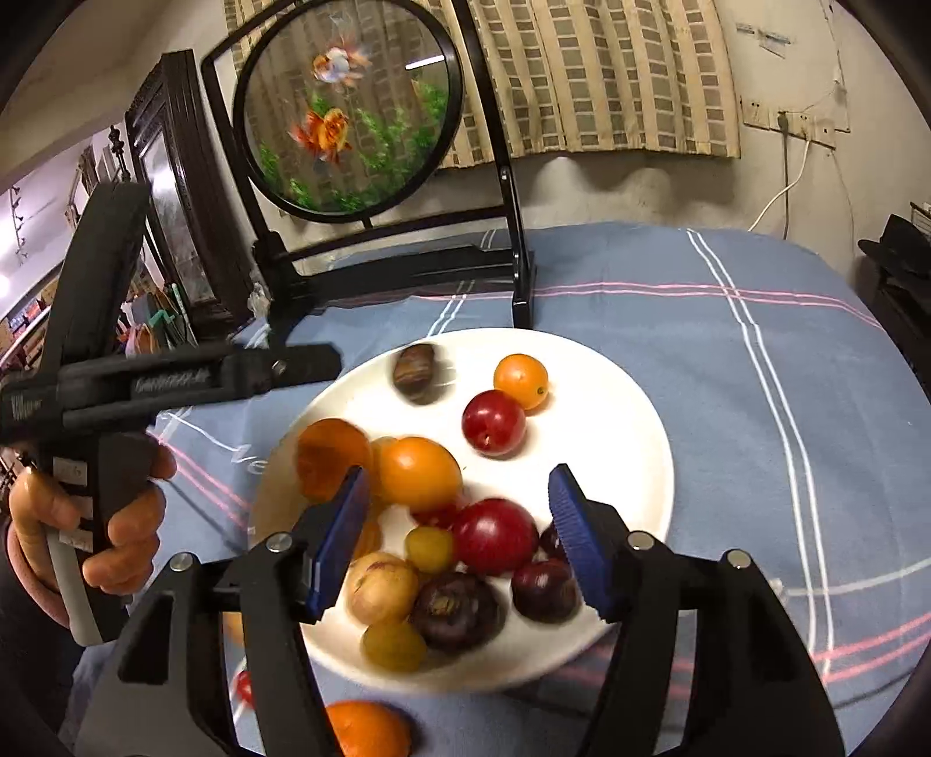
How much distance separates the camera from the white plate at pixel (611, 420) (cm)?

Somewhere near 20.2cm.

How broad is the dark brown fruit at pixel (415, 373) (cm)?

I'd put it at 3.4cm.

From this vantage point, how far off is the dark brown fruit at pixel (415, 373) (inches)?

About 10.4in.

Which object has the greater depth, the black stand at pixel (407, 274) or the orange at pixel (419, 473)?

The more distant is the black stand.

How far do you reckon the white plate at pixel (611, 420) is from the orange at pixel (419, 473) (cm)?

approx 11.8cm

